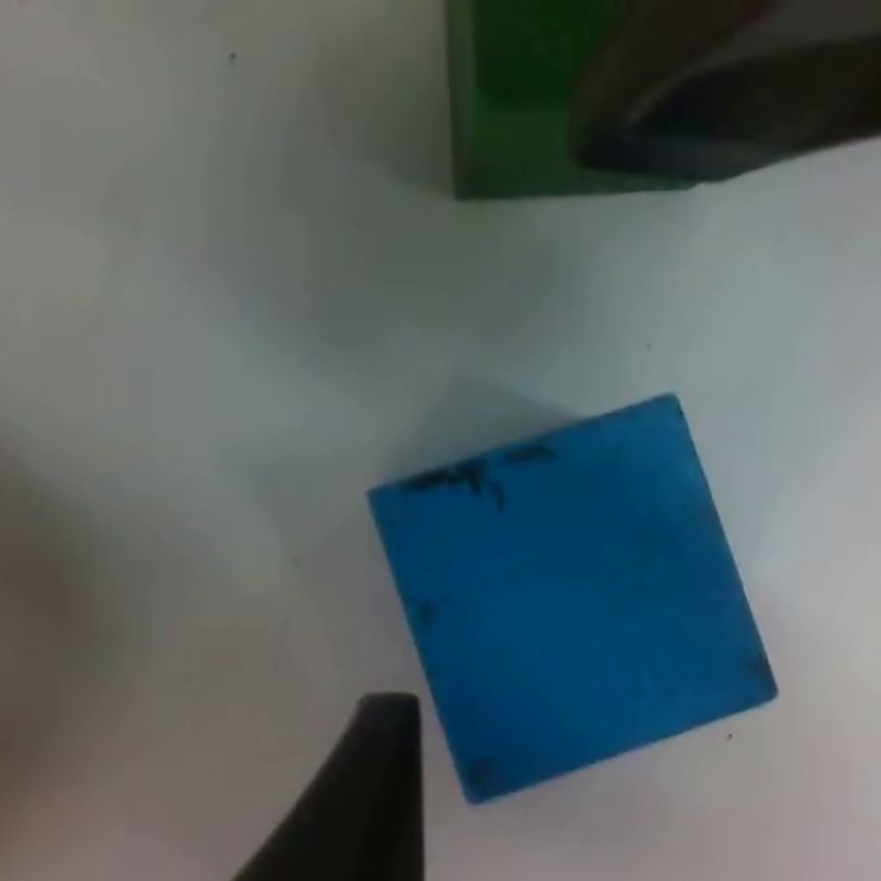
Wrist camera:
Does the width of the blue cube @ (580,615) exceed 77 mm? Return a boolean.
False
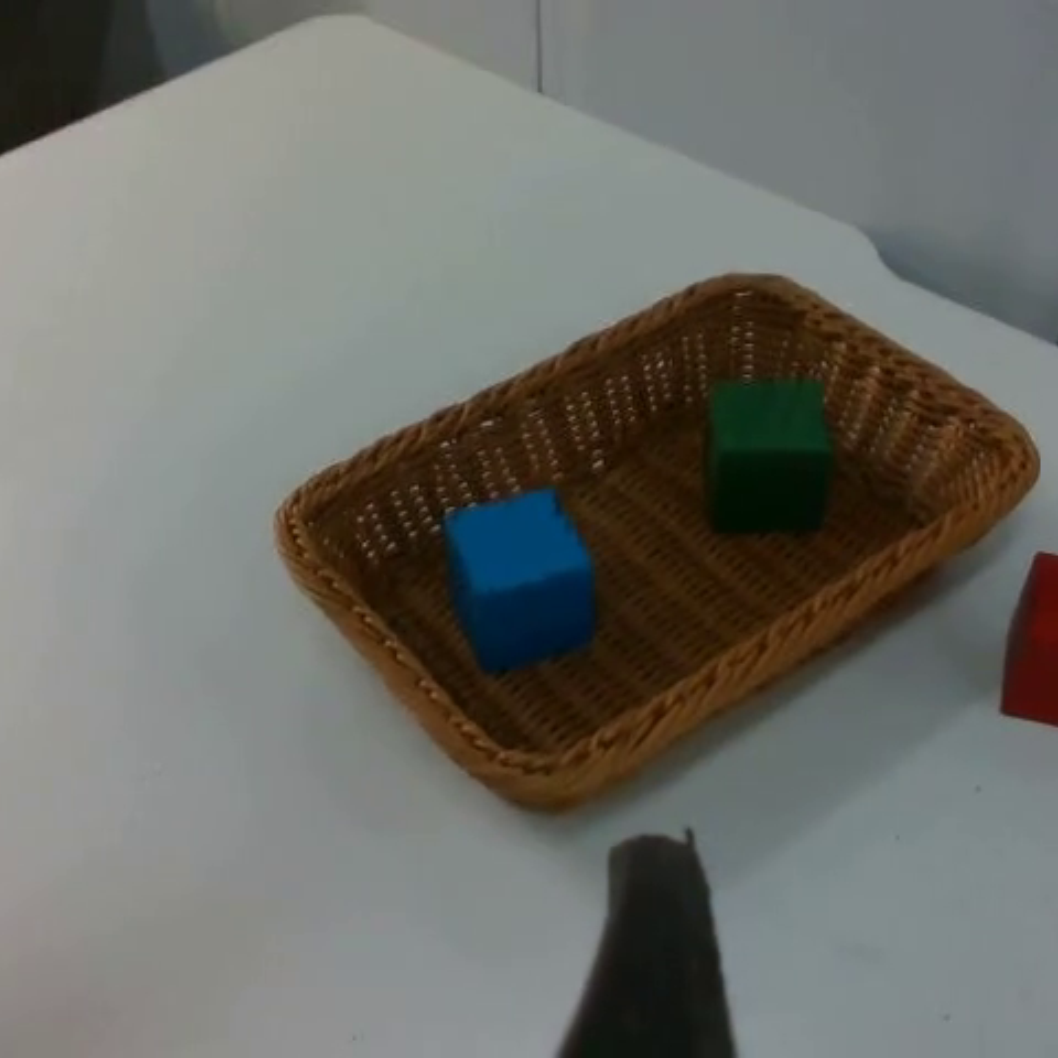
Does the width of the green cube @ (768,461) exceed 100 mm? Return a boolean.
False
